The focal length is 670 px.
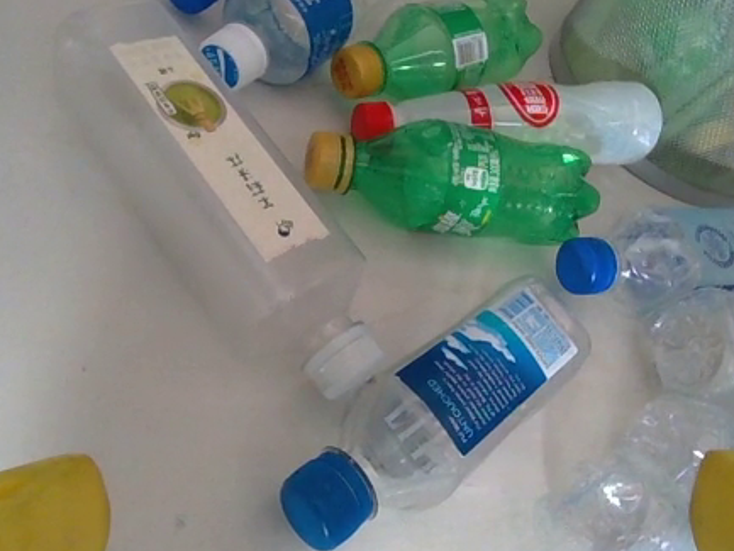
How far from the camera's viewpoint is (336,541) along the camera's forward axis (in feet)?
0.782

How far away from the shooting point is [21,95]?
1.068 ft

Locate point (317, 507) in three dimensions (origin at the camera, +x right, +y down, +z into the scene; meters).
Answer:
(-0.017, 0.081, 0.236)

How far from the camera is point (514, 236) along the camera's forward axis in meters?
0.371

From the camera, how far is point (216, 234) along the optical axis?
0.268 metres

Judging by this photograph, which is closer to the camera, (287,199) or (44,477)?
(44,477)

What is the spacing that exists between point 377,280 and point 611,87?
21.1cm

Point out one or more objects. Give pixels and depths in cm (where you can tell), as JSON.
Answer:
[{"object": "white bottle", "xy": [556, 114], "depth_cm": 39.6}, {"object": "flat clear bottle", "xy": [226, 173]}, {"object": "blue-label bottle", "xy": [455, 385], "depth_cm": 26.4}]

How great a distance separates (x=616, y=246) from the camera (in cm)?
38.3

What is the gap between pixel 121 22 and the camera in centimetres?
29.8

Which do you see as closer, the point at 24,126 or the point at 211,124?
the point at 211,124

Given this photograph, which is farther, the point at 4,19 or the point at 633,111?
the point at 633,111

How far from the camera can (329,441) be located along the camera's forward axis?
0.292 meters

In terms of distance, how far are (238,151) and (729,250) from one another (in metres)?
0.288

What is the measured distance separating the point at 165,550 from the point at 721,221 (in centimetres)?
34.9

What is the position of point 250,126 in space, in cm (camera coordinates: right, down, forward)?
(-5.1, -6.6, 29.3)

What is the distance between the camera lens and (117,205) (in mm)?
314

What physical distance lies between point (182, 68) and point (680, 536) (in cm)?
28.4
